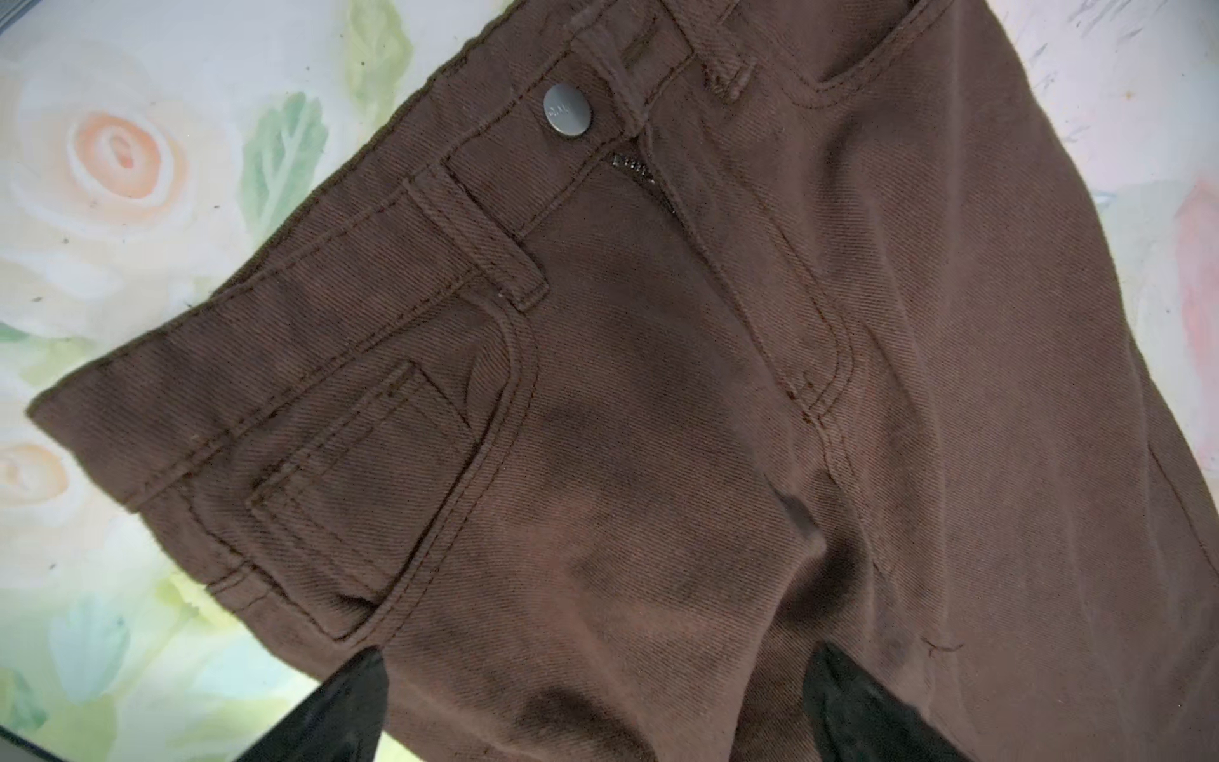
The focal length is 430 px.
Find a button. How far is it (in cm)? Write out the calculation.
Pixel: (565, 104)
Opposite edges: (548, 91), (586, 130)
Size in the image = sqrt((586 - 548)**2 + (130 - 91)**2) = 54 px
Physical size ~ 1.8 cm
Depth = focal length * physical size / size in the image = 430 * 1.8 / 54 = 14.3 cm
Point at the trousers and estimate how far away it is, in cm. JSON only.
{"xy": [683, 392], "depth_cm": 15.7}
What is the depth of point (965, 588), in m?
0.224
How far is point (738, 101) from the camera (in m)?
0.162
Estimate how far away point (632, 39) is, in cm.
15.2
